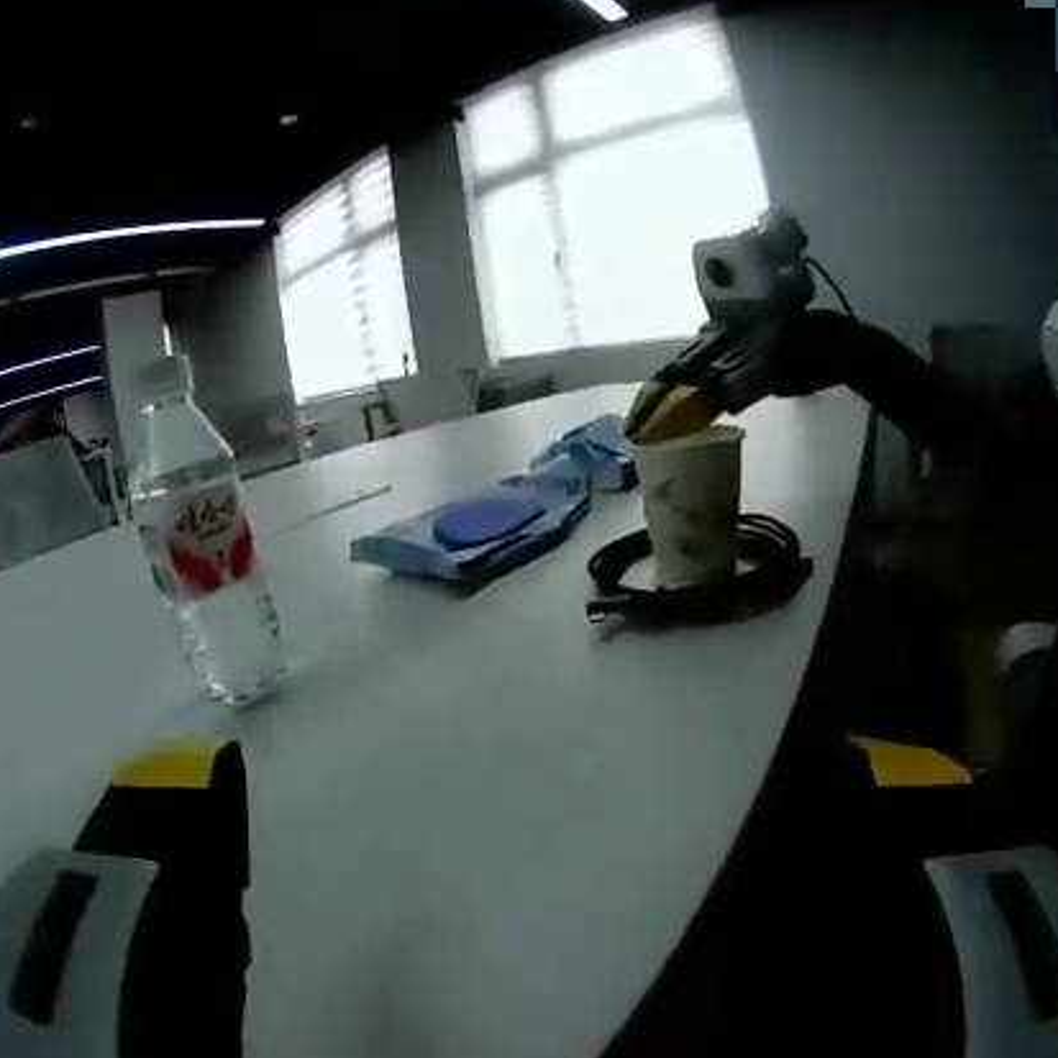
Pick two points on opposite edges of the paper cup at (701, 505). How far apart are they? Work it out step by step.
Physical size ≈ 5.3 cm
Edges: (647, 516), (737, 498)
Apparent size = sqrt((737 - 647)^2 + (516 - 498)^2) = 92 px
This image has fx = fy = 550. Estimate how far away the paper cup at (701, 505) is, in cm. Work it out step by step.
Distance = focal length * physical size / apparent size = 550 * 5.3 / 92 = 31.7 cm
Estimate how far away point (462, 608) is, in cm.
33.0
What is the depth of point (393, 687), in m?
0.247
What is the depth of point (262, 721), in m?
0.221
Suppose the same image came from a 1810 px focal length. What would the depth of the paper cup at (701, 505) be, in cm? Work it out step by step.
Distance = focal length * physical size / apparent size = 1810 * 5.3 / 92 = 104.3 cm
